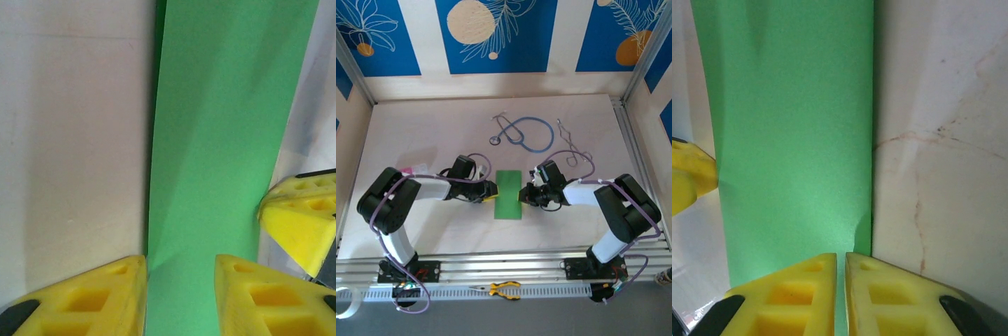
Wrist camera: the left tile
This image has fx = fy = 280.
In the wrist view, the vertical jog that puts the tool tip in line with the green paper at (225, 137) is 3.2 cm up.
The lateral shift required before the jaws line up with the green paper at (225, 137) is 1.9 cm to the right.
The remaining forward travel before the fingers are even with the green paper at (225, 137) is 3.9 cm.
